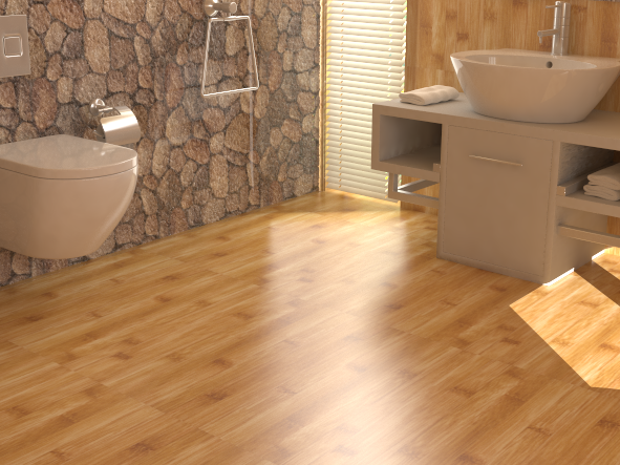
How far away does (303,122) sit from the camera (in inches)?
171

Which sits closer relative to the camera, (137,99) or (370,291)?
(370,291)

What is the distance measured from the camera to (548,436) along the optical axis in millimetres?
2330

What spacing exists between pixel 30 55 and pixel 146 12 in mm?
523

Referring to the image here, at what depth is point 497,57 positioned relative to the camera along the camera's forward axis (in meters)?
3.59

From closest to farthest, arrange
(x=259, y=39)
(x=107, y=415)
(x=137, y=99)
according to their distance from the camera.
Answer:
(x=107, y=415), (x=137, y=99), (x=259, y=39)

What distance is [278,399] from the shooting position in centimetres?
252

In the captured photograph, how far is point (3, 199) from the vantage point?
301 centimetres

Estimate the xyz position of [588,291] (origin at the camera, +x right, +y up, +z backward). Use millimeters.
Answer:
(991, -210, -3285)

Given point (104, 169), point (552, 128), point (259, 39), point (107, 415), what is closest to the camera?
point (107, 415)

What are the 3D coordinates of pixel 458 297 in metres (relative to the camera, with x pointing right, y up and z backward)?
(0.52, -0.23, -3.23)

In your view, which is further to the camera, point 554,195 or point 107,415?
point 554,195

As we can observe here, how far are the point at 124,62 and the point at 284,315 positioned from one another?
117cm

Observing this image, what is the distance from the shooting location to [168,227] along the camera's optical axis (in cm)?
383

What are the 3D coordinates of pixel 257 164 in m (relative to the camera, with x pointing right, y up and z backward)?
(-0.23, 0.31, -4.17)

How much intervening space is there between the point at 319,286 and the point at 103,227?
79 cm

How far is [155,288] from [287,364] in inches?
30.8

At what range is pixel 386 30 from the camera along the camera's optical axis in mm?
4119

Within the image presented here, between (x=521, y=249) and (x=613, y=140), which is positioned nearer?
(x=613, y=140)

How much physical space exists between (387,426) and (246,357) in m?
0.56

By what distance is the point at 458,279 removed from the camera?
11.1ft

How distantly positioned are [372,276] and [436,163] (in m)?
0.51

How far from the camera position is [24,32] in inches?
123
